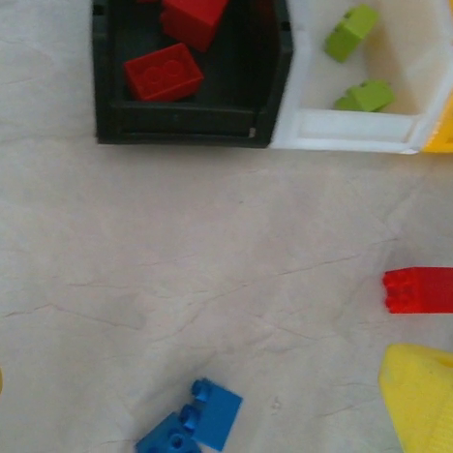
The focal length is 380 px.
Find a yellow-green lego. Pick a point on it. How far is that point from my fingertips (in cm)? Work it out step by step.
Where the fingertips would meet: at (189, 365), depth: about 9.3 cm
Yellow-green lego: at (353, 27), depth: about 30.1 cm
Ahead = object depth - fingertip depth = 30.1 - 9.3 = 20.8 cm
Right of the fingertips: about 13.3 cm
Down from the fingertips: about -19.1 cm
Total distance = sqrt(ahead^2 + right^2 + down^2) = sqrt(20.8^2 + 13.3^2 + (-19.1)^2) = 31.2 cm
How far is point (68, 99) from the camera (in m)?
0.280
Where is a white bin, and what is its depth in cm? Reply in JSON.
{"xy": [411, 50], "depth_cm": 28.2}
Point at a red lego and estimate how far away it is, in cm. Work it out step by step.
Location: (429, 290)
Opposite edges: (424, 267), (424, 313)
Span in pixels = 313 - 267 = 46 px
Actual span: about 3.1 cm
Distance from the camera = focal length * actual span / span in pixels = 380 * 3.1 / 46 = 25.6 cm
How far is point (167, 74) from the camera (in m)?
0.273
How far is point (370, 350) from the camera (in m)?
0.274
